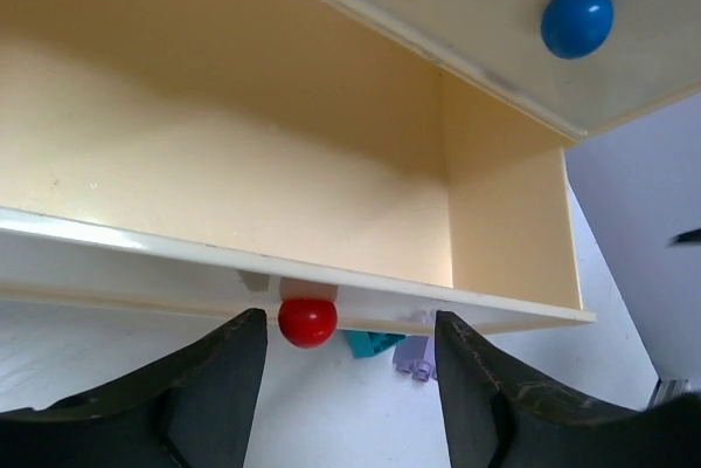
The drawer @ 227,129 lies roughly 0.09m from the fingertips.
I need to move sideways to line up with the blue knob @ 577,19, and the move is 0.06m to the right.
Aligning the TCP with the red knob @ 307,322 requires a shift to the left.
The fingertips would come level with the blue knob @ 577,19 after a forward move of 0.05m.
